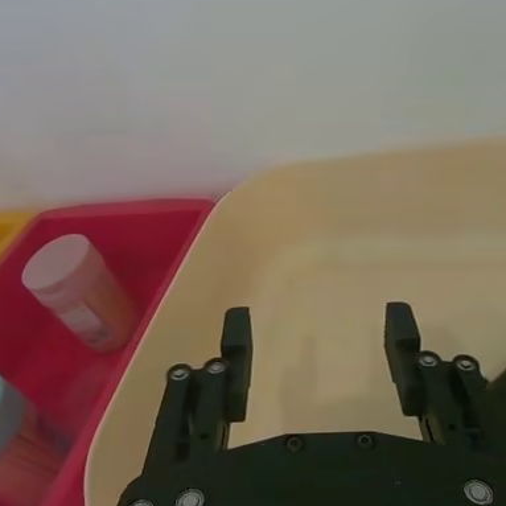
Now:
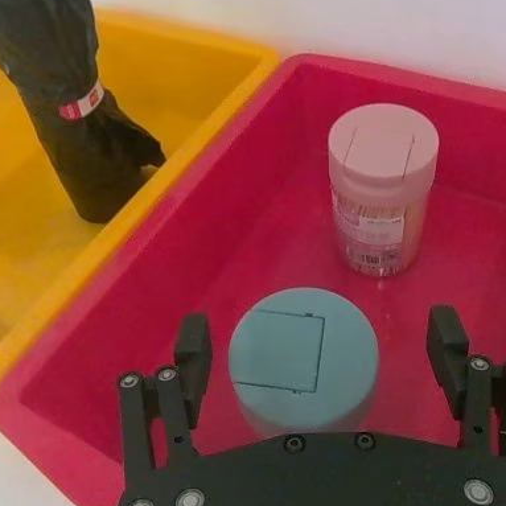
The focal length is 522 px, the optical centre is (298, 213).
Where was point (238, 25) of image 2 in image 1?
[12, 202]
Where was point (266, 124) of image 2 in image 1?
[15, 269]
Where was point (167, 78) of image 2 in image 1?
out of view
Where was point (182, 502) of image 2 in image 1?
on the gripper
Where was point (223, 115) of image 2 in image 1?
out of view
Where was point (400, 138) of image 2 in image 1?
[64, 256]
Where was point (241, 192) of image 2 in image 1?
[5, 321]
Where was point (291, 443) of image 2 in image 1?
on the gripper
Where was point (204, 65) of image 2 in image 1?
out of view
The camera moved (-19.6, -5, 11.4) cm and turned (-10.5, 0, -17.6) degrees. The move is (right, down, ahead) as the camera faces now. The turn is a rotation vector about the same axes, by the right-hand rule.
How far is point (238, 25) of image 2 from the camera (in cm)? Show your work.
In image 1: (12, 202)
Lens distortion: small
Corrected for the turn = (12, 202) rotated by (10.5, 0, 17.6) degrees = (34, 16)
Disparity in x = 34 - 238 = -204 px
Pixels from centre = 34 - 298 = -264 px
Depth = (focal length × move right - pixels from centre × move ahead) / disparity = (522 × (-19.6) - (-264) × 11.4) / (-204) = (-10231.2 - (-3009.6)) / (-204) = -7221.6 / (-204) = 35.4 cm
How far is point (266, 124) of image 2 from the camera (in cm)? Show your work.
In image 1: (15, 269)
Lens distortion: small
Corrected for the turn = (15, 269) rotated by (10.5, 0, 17.6) degrees = (22, 85)
Disparity in x = 22 - 266 = -244 px
Pixels from centre = 22 - 298 = -276 px
Depth = (focal length × move right - pixels from centre × move ahead) / disparity = (522 × (-19.6) - (-276) × 11.4) / (-244) = (-10231.2 - (-3146.4)) / (-244) = -7084.8 / (-244) = 29.0 cm
